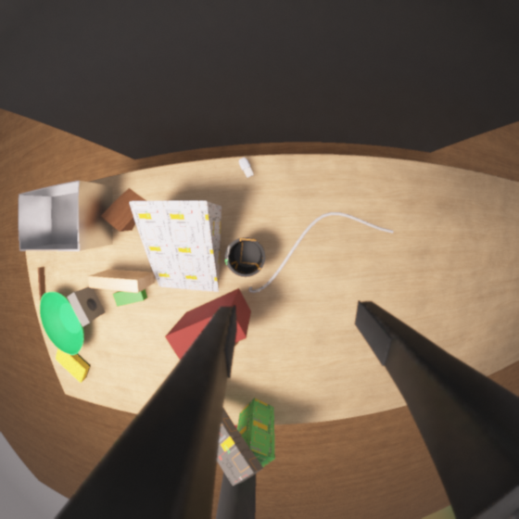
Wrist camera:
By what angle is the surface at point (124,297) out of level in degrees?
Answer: 0
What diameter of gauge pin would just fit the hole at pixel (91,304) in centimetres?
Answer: 2.9
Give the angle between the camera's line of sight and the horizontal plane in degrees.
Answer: 81
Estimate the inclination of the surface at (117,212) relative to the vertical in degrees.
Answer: 56
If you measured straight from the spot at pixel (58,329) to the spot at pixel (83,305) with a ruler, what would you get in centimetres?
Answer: 18.1
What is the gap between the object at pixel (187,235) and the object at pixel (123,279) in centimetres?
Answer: 1.0
